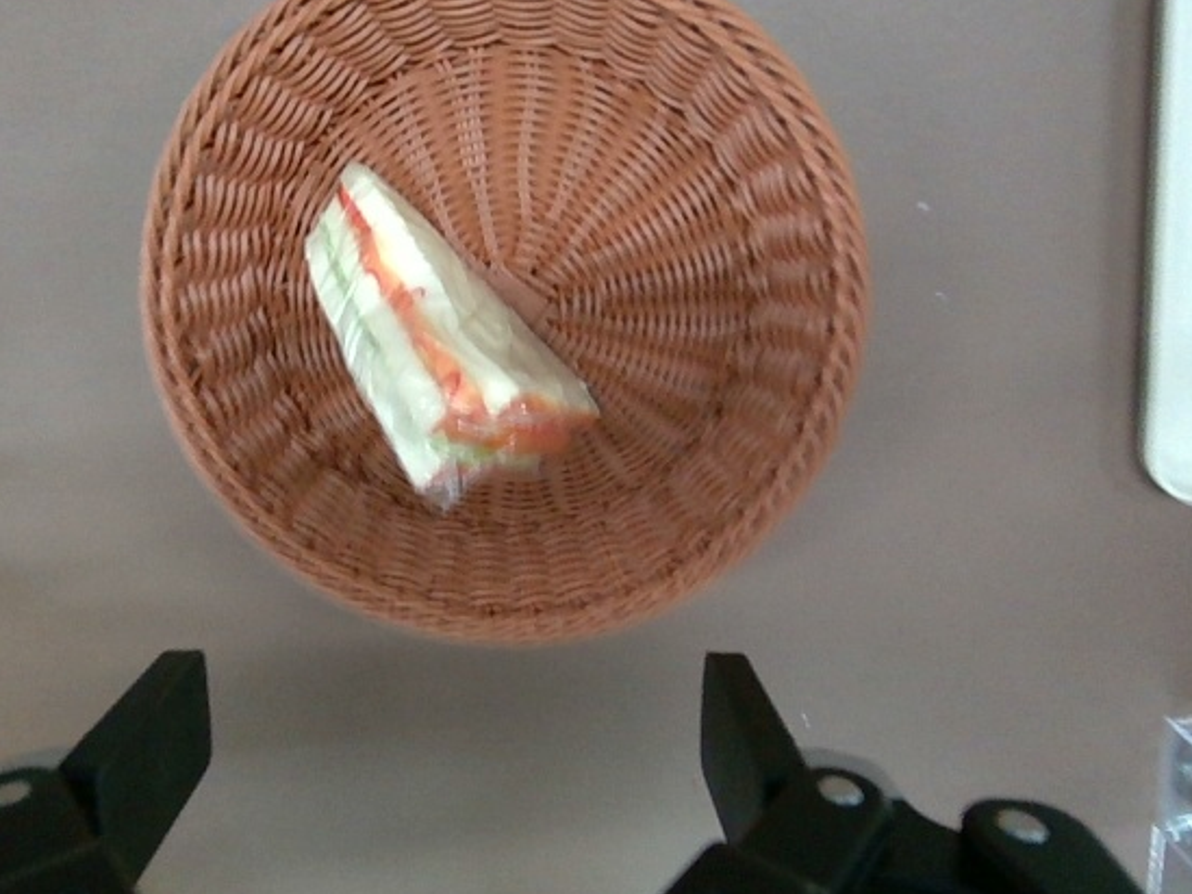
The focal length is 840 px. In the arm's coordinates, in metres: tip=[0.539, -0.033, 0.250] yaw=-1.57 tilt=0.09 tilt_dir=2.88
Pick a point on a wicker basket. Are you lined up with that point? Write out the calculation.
Wicker basket: at (593, 124)
Where the gripper would land: (496, 453)
Gap right in the picture: about 0.038 m
Gap up in the picture: about 0.113 m
Picture right, in the arm's axes = (cos(yaw), sin(yaw)) = (cos(-1.57), sin(-1.57)) = (0.001, -1.000)
Picture up, in the arm's axes = (-sin(yaw), cos(yaw)) = (1.000, 0.001)
Move = gap right * picture right + gap up * picture up = 0.038 * (0.001, -1.000) + 0.113 * (1.000, 0.001) = (0.113, -0.038) m
Target = tip + move = (0.539, -0.033) + (0.113, -0.038) = (0.652, -0.071) m
Length of the move = sqrt(0.113^2 + (-0.038)^2) = 0.119 m
Lined up (within 0.02 m)? 0.119 >= 0.02, so no
